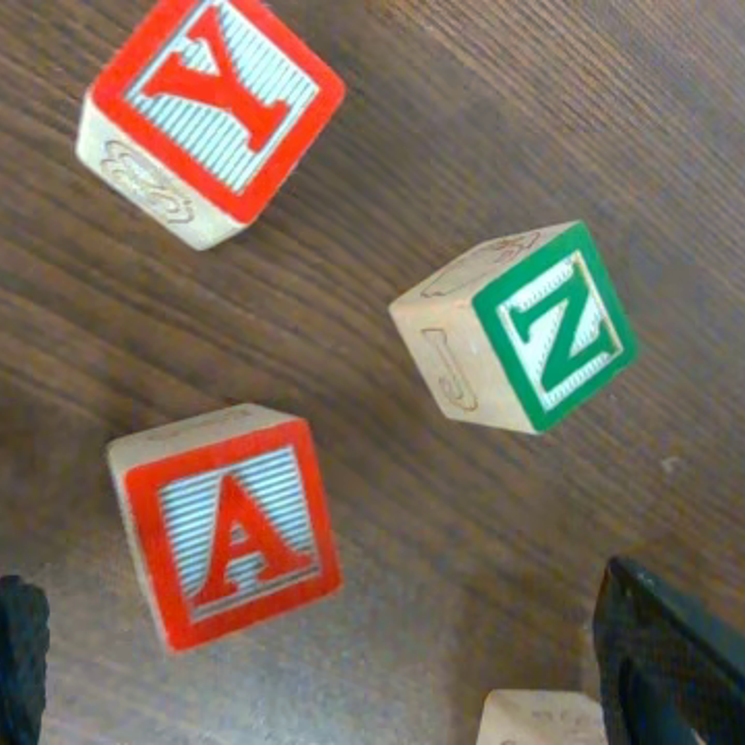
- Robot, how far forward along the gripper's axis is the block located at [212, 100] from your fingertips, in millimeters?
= 39
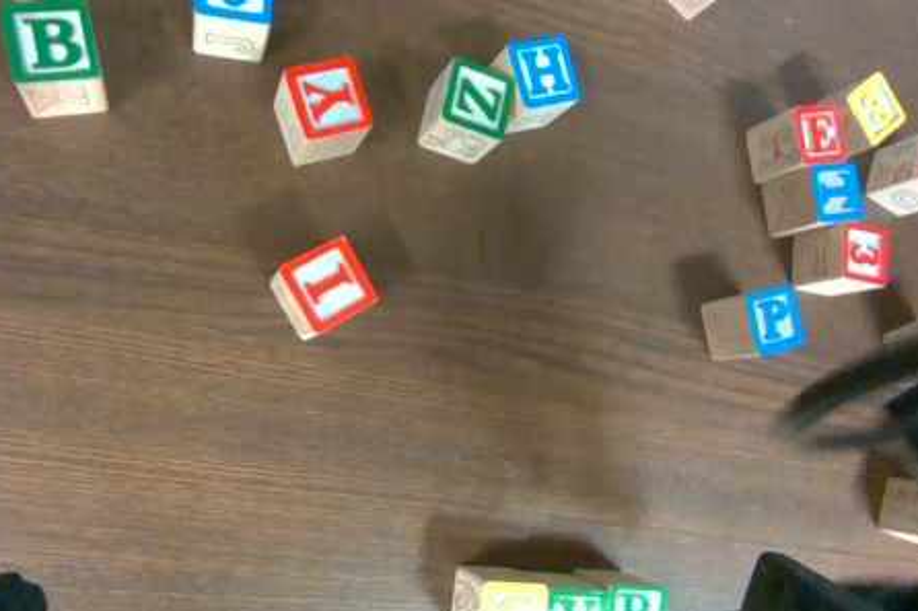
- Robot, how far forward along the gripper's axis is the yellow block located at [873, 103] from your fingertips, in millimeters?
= 309
